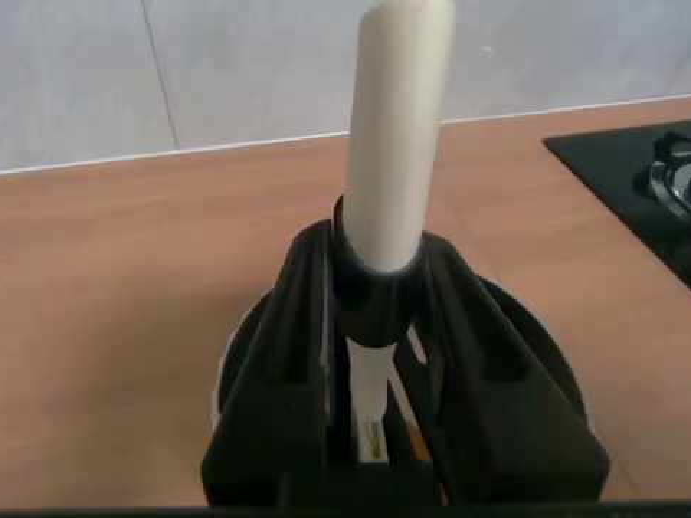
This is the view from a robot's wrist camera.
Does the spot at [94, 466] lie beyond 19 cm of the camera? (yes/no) Yes
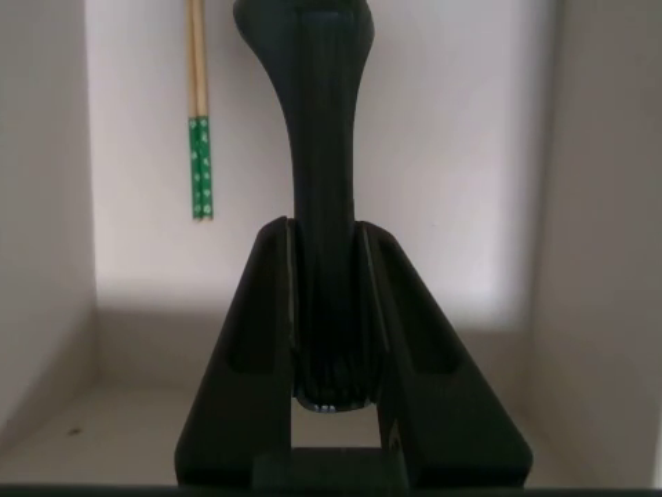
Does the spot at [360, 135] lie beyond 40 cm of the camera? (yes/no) No
